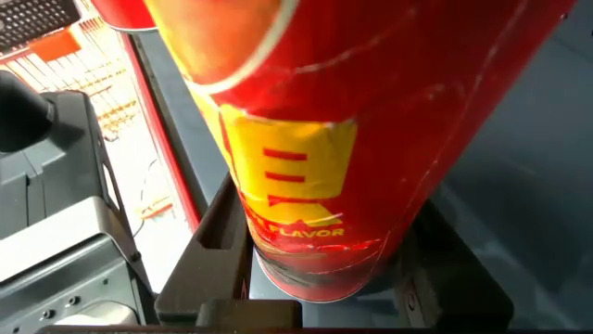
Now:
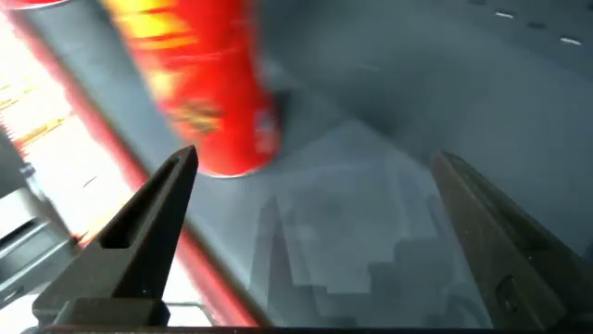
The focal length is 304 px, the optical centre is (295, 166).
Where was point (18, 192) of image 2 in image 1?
[93, 199]
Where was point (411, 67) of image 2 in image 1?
[590, 180]
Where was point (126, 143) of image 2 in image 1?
[203, 210]
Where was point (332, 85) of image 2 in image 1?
[467, 185]
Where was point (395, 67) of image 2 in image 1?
[563, 175]
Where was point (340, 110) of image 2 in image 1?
[477, 228]
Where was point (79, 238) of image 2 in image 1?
[138, 257]
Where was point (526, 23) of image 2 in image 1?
out of view
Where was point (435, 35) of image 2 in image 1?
out of view
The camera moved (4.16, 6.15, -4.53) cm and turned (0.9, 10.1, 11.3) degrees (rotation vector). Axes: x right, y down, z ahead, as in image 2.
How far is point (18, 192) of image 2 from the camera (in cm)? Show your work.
Match in image 1: (93, 199)
Lens distortion: small
Corrected for the turn = (93, 199) rotated by (-0.9, -10.1, -11.3) degrees = (17, 260)
Disparity in y = 260 - 192 = 68 px
Pixels from centre = 260 - 166 = 94 px
Depth = (focal length * move down - pixels from centre * move ahead) / disparity = (304 * 6.15 - 94 * (-4.53)) / 68 = (1869.6 - (-425.82)) / 68 = 2295.42 / 68 = 33.8 cm
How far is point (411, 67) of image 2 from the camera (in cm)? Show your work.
Match in image 1: (590, 180)
Lens distortion: small
Corrected for the turn = (590, 180) rotated by (-0.9, -10.1, -11.3) degrees = (498, 137)
Disparity in x = 498 - 411 = 87 px
Pixels from centre = 498 - 295 = 203 px
Depth = (focal length * move right - pixels from centre * move ahead) / disparity = (304 * 4.16 - 203 * (-4.53)) / 87 = (1264.64 - (-919.59)) / 87 = 2184.23 / 87 = 25.1 cm
